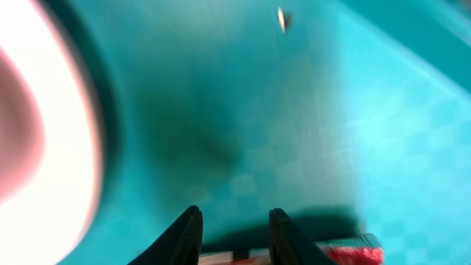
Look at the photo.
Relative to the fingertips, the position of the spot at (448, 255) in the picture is lower.
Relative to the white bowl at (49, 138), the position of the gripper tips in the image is lower.
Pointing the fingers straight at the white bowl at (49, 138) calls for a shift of 0.090 m left and 0.019 m up.
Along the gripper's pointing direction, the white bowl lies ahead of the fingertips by 0.031 m.
